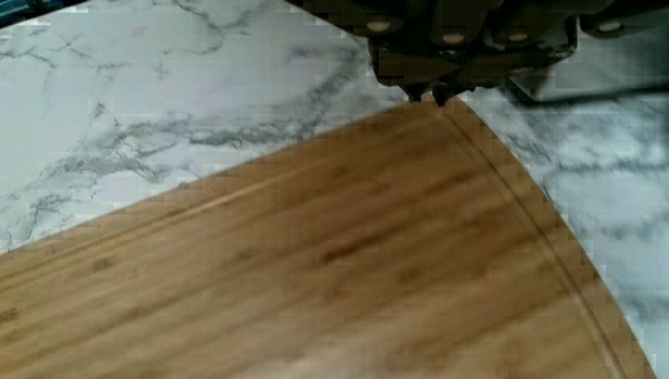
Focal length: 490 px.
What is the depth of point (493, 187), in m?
0.323
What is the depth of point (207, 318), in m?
0.288
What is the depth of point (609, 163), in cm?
35.0
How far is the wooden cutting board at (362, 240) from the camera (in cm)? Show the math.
Actual size ≈ 33.8 cm
Endpoints: (43, 240), (576, 240)
Size in pixels = 576 − 43 = 533 px
Distance = focal length × actual size ÷ size in pixels = 490 × 33.8 ÷ 533 = 31.1 cm
